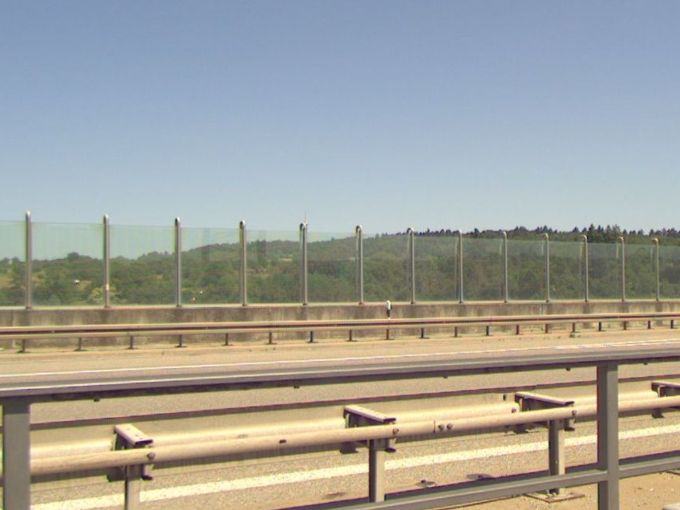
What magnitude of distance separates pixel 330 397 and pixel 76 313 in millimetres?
13478

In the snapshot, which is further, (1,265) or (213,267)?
(213,267)

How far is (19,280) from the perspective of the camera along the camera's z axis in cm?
2180

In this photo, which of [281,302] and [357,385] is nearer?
[357,385]

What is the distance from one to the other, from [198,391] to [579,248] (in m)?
22.5

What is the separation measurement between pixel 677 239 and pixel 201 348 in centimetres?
2214

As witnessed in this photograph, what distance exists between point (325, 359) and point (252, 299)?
26.9 feet

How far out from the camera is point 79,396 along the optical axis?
11.1 meters

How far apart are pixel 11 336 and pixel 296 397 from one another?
1351cm

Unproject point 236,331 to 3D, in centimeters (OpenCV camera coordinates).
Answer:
(-310, 224, 2418)

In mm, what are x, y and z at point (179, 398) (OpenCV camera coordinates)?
(-2128, 1837, 10712)

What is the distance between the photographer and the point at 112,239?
2296 centimetres

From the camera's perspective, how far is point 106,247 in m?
22.8

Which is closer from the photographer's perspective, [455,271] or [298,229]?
[298,229]

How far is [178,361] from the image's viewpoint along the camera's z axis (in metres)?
17.0

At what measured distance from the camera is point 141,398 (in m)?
10.7

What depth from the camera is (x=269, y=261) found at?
193 feet

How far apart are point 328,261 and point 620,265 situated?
3220 cm

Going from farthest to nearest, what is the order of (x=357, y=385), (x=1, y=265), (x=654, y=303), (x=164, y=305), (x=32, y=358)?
(x=654, y=303)
(x=164, y=305)
(x=1, y=265)
(x=32, y=358)
(x=357, y=385)

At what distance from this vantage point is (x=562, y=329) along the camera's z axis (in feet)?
90.6

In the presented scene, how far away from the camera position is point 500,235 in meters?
28.8

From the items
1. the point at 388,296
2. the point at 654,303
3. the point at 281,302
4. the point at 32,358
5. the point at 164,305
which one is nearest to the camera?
the point at 32,358

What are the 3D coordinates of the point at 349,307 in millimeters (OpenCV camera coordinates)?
(328, 1644, 25898)
